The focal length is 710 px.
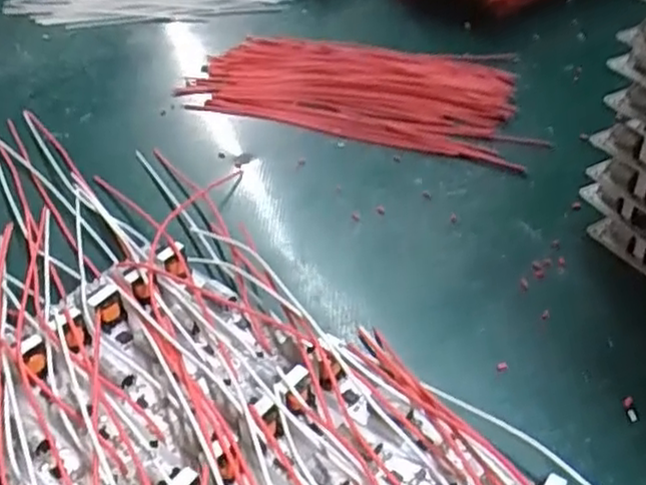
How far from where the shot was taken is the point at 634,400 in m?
0.217

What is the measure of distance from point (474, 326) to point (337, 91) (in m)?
0.156

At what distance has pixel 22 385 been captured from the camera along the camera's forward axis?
224 millimetres

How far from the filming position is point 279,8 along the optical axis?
0.423 meters

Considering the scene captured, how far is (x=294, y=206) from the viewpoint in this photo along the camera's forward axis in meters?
0.298

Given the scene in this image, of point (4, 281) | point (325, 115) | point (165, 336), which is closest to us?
point (165, 336)

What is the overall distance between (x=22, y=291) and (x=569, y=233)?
207 millimetres

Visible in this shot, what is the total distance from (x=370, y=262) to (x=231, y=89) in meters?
0.141

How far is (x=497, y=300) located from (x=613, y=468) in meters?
0.067

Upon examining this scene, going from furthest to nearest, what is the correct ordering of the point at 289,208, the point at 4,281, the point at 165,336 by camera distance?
the point at 289,208 → the point at 4,281 → the point at 165,336

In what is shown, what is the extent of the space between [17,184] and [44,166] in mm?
15

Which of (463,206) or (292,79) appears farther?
(292,79)

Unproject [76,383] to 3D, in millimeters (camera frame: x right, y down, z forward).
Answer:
(-78, 45, 226)

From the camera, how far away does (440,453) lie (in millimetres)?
204

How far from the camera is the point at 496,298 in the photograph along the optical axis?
0.249 meters

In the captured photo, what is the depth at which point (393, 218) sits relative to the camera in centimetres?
28.3

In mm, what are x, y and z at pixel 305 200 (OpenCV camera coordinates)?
(-7, -17, 299)

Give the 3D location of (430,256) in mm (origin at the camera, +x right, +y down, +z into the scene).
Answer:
(40, 5, 267)

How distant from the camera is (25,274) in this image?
27.6 centimetres

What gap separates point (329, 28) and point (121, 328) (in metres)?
0.248

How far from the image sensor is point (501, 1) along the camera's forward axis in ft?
1.244

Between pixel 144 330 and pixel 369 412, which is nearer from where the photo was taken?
pixel 369 412

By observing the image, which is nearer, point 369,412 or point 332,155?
point 369,412
